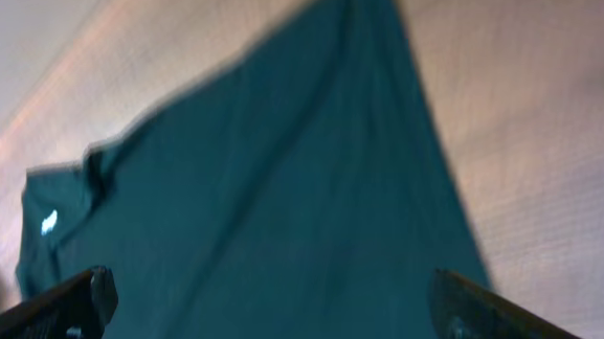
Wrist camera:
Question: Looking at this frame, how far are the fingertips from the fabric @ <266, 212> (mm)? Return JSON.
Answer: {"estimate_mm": 214}

